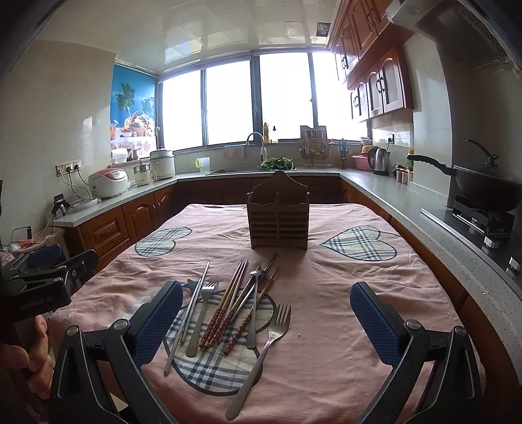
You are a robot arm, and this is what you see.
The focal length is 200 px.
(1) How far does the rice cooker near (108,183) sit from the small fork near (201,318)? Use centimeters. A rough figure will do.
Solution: 136
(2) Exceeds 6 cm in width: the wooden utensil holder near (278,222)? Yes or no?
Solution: Yes
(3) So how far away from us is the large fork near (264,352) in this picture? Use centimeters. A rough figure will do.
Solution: 22
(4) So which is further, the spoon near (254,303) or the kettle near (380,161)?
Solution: kettle
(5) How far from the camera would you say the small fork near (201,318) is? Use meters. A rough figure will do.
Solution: 0.28
